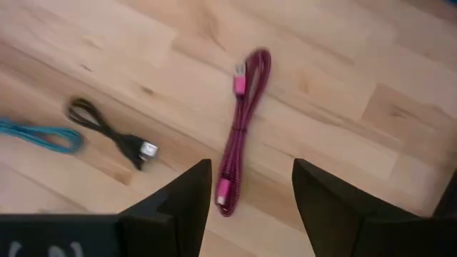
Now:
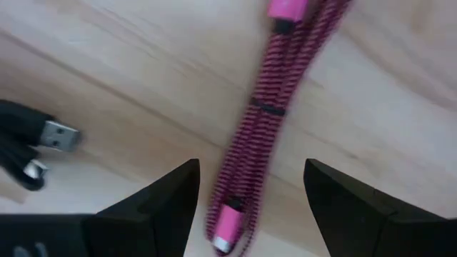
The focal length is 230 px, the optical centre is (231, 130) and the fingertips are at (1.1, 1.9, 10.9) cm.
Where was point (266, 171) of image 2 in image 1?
[242, 163]
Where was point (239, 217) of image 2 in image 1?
[229, 184]
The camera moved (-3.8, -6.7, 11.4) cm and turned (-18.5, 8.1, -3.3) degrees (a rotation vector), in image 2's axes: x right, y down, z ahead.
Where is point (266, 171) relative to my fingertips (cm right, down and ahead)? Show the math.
Match in image 1: (242, 163)
Lens distortion: small
Corrected for the turn = (242, 163) rotated by (18.5, -8.1, 3.3) degrees = (209, 88)
Disparity in y = 88 - 171 = -83 px
Pixels from centre = 88 - 130 = -42 px
Depth = (focal length · move down - pixels from centre · move ahead) / disparity = (230 · (-6.7) - (-42) · 11.4) / (-83) = (-1541 - (-478.8)) / (-83) = -1062.2 / (-83) = 12.8 cm
Right of the camera = (x - centre x) · depth / focal length = (266 - 231) · 12.8 / 230 = 1.9 cm
Down from the camera = (y - centre y) · depth / focal length = (171 - 130) · 12.8 / 230 = 2.3 cm
Offset = (right, down, depth) - fingertips = (1.9, 2.3, 12.8) - (1.1, 1.9, 10.9) = (0.8, 0.4, 1.9) cm
Is that point where the fingertips would close? no
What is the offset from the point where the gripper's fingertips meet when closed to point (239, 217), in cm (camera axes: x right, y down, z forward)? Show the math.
Match in image 1: (229, 184)
Lens distortion: small
Corrected for the turn = (229, 184) rotated by (18.5, -8.1, 3.3) degrees = (195, 108)
Disparity in y = 108 - 217 = -109 px
Pixels from centre = 108 - 130 = -22 px
Depth = (focal length · move down - pixels from centre · move ahead) / disparity = (230 · (-6.7) - (-22) · 11.4) / (-109) = (-1541 - (-250.8)) / (-109) = -1290.2 / (-109) = 11.8 cm
Right of the camera = (x - centre x) · depth / focal length = (239 - 231) · 11.8 / 230 = 0.4 cm
Down from the camera = (y - centre y) · depth / focal length = (217 - 130) · 11.8 / 230 = 4.5 cm
Offset = (right, down, depth) - fingertips = (0.4, 4.5, 11.8) - (1.1, 1.9, 10.9) = (-0.7, 2.6, 0.9) cm
Is that point where the fingertips would close? no
